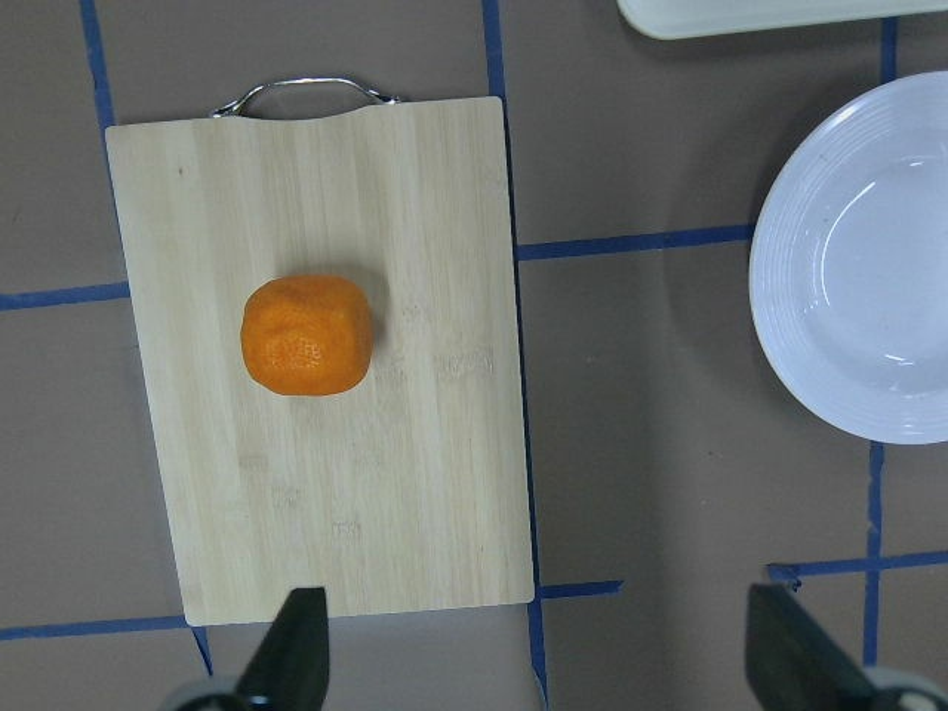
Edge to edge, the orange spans 7.3cm.
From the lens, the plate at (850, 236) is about 43.1cm away.
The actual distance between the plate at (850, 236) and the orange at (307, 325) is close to 33.8cm.
